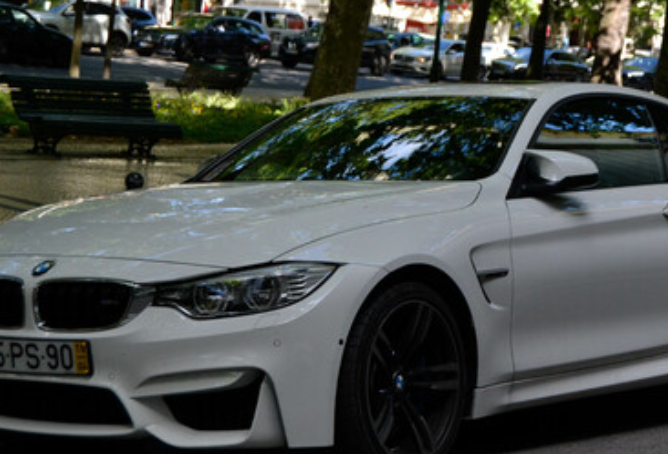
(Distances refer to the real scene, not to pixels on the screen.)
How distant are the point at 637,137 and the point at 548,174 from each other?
3.85 ft

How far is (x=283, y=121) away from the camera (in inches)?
325

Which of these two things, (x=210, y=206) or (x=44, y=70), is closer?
(x=210, y=206)

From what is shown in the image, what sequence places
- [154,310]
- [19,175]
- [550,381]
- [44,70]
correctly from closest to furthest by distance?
1. [154,310]
2. [550,381]
3. [19,175]
4. [44,70]

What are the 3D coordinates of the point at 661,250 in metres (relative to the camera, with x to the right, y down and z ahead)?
(1.43, 0.10, 7.78)

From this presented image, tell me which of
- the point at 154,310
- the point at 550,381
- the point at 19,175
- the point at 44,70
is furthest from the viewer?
the point at 44,70

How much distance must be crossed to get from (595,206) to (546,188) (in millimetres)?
344

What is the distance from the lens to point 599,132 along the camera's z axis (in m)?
7.88

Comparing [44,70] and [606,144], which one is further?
[44,70]

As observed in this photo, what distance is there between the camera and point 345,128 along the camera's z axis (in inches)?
308

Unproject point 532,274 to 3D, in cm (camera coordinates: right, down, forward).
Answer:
(78, 19, 702)

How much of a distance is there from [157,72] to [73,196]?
101 feet

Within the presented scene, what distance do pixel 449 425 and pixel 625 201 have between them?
153 centimetres

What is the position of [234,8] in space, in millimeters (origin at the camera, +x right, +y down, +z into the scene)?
(-3505, -7722, 63075)

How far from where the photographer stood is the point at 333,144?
770 centimetres

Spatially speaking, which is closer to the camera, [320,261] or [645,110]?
[320,261]

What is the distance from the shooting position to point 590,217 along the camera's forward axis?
7.39 m

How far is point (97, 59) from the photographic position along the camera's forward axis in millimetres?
50745

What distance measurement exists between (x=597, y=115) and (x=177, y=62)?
47668mm

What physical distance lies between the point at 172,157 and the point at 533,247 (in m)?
16.3

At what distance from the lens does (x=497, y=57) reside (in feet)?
233

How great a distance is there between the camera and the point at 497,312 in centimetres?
686

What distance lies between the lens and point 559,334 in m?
7.19
